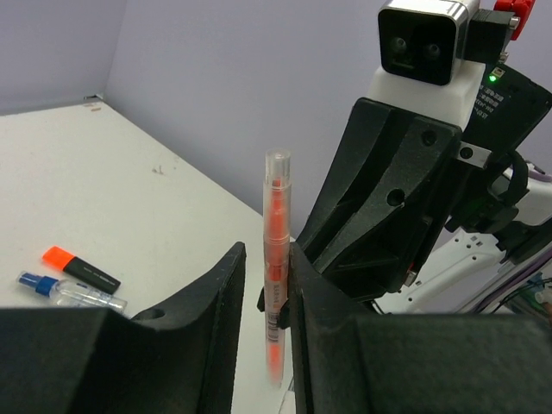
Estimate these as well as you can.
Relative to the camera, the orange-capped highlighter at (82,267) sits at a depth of 46.4 centimeters.
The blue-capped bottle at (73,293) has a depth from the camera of 42.0 centimeters.
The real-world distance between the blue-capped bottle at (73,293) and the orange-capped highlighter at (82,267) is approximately 5.3 centimeters.
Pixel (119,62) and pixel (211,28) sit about 27.5 centimeters from each other.
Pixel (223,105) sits 78.2 centimeters from the camera.
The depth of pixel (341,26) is 64.2 centimeters.
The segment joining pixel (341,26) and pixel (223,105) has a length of 30.6 centimeters.
